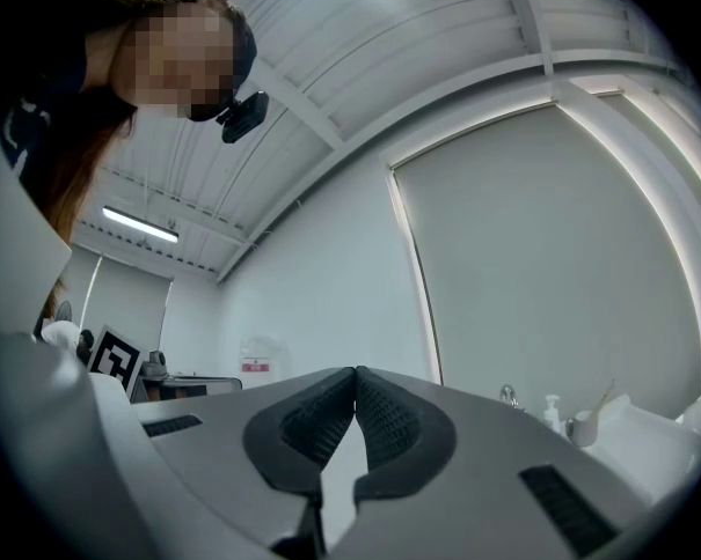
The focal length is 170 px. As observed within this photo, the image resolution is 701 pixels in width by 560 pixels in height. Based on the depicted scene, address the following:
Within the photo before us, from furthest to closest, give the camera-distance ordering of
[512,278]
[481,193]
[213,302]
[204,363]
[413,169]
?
[213,302] > [204,363] > [413,169] > [481,193] > [512,278]

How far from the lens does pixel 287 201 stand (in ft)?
6.08

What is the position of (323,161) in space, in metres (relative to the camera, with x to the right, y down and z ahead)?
(-0.252, -1.109, 1.444)

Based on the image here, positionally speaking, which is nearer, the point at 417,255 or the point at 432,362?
the point at 432,362

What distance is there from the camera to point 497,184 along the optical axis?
772mm

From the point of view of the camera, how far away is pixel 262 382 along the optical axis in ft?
3.79

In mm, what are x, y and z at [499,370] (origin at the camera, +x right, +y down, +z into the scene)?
(639, 392, 559)

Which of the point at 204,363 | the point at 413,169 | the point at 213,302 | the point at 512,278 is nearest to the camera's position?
the point at 512,278

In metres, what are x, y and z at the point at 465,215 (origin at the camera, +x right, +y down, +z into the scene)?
(0.661, -0.373, 0.869)

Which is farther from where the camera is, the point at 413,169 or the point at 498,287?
the point at 413,169

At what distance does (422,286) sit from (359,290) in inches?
13.70

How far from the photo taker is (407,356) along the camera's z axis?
70.2 cm

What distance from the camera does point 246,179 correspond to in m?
1.73

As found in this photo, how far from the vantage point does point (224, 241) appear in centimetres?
271.0

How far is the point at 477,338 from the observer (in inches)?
26.28

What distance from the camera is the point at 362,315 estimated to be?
929 mm

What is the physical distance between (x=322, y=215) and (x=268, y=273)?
3.187 ft

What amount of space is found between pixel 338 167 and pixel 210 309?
4020 mm

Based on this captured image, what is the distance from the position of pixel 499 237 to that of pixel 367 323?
0.82 m

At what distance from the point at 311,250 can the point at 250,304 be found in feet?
4.08

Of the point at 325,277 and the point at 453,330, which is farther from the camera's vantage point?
the point at 325,277

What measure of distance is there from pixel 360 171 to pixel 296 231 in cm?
89.1

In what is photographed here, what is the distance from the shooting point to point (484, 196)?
81.3 centimetres
